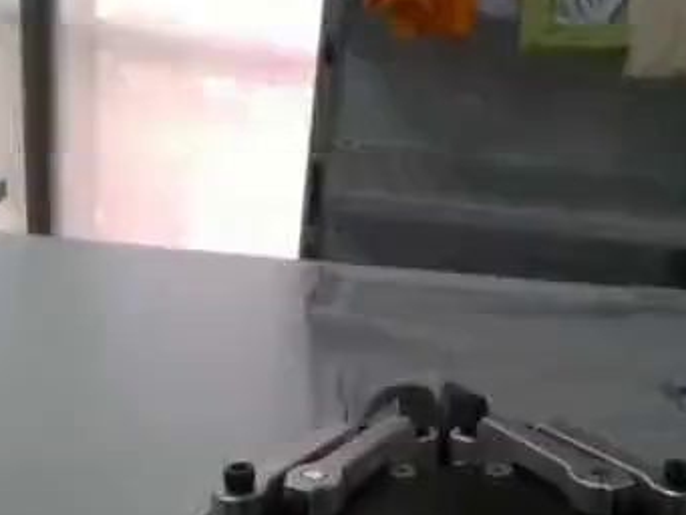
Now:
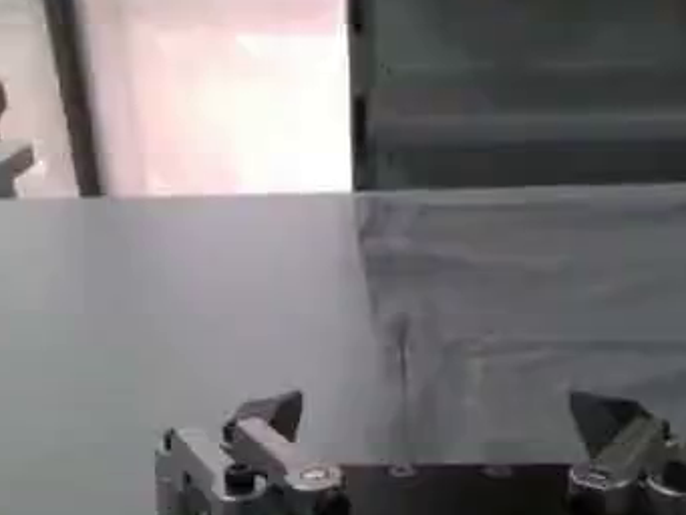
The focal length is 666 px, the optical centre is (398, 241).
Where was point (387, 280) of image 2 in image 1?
[329, 348]
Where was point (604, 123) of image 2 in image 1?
[537, 218]
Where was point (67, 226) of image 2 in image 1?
[41, 264]
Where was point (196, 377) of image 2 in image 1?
[157, 413]
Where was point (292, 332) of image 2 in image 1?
[242, 383]
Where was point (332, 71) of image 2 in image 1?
[293, 134]
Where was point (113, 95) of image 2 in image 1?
[76, 129]
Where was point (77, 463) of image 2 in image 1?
[55, 475]
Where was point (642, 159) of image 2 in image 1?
[571, 252]
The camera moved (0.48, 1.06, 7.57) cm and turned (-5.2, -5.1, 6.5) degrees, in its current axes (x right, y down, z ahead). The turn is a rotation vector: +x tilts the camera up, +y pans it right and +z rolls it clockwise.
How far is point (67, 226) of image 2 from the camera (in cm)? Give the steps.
Same point in image 1: (41, 264)
Lens distortion: small
Without the rotation = (41, 264) rotated by (5.2, 5.1, -6.5) degrees = (116, 239)
Disparity in x = 116 − 67 = 49 px
Pixels from centre = 116 − 398 = -282 px
Depth = (focal length × move right − pixels from centre × move ahead) / disparity = (666 × 0.48 − (-282) × 7.57) / 49 = (319.68 − (-2134.74)) / 49 = 2454.42 / 49 = 50.1 cm
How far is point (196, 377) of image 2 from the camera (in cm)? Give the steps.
Same point in image 1: (157, 413)
Lens distortion: small
Without the rotation = (157, 413) rotated by (5.2, 5.1, -6.5) degrees = (243, 368)
Disparity in x = 243 − 196 = 47 px
Pixels from centre = 243 − 398 = -155 px
Depth = (focal length × move right − pixels from centre × move ahead) / disparity = (666 × 0.48 − (-155) × 7.57) / 47 = (319.68 − (-1173.35)) / 47 = 1493.03 / 47 = 31.8 cm
